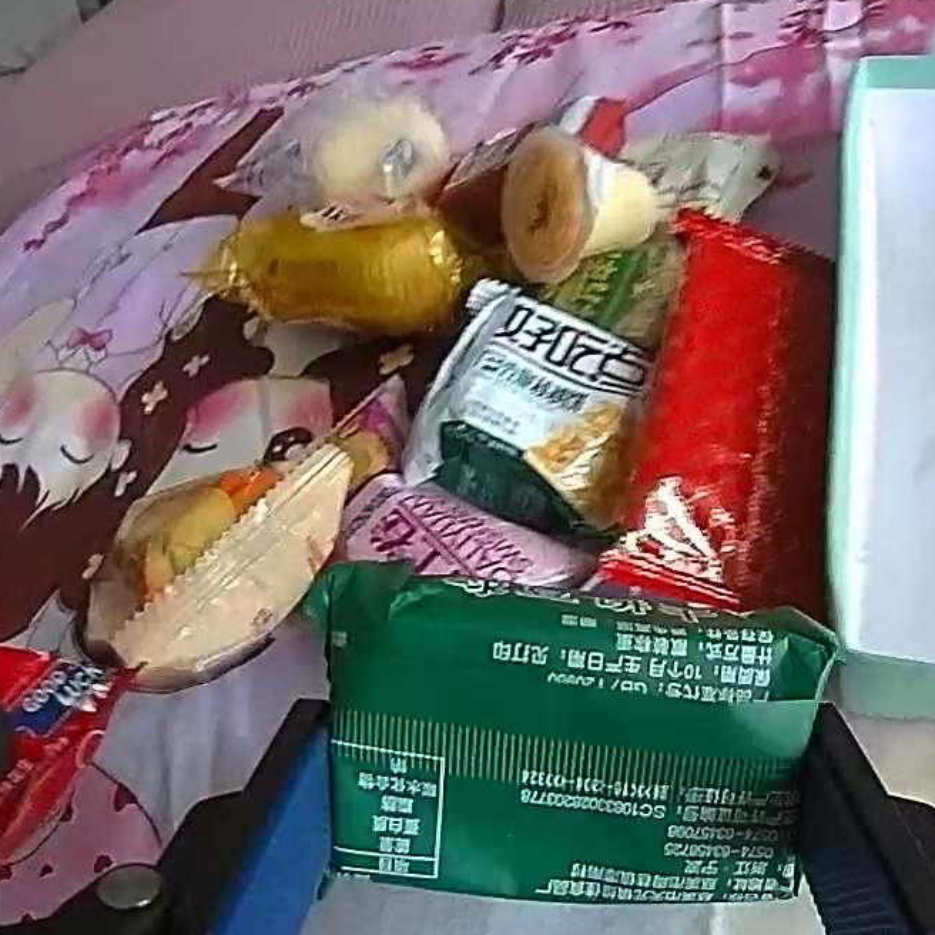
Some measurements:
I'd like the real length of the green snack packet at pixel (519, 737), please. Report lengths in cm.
5.9

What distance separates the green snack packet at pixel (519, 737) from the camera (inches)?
4.1

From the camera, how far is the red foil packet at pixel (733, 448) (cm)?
20.0

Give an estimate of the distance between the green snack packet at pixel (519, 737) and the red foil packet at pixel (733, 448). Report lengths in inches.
4.5

